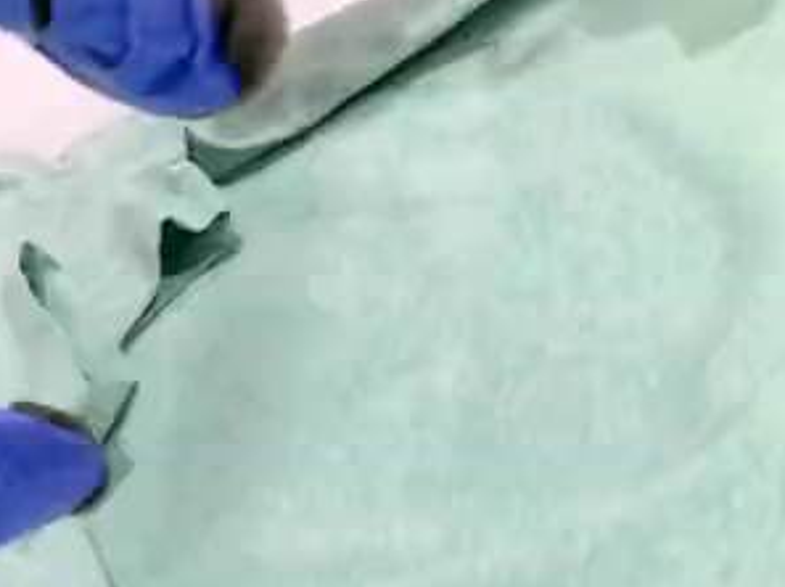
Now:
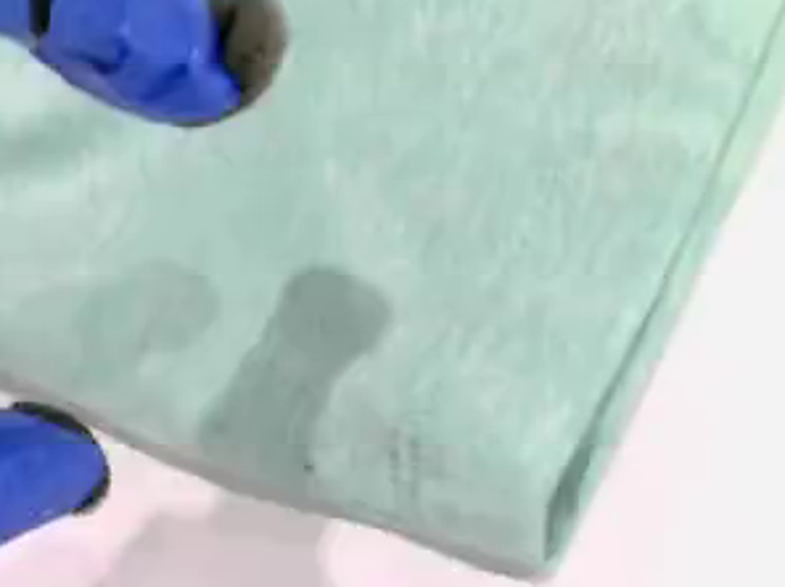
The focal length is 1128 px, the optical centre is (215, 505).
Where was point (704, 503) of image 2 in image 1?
out of view
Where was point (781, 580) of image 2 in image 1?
out of view
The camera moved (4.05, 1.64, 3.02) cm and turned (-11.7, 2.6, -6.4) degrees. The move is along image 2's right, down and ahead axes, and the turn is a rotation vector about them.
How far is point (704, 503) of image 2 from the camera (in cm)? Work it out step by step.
In image 1: out of view, so can't triangulate
Estimated depth ≈ 13.7 cm
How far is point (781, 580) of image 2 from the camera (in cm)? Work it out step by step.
In image 1: out of view, so can't triangulate
Estimated depth ≈ 13.1 cm
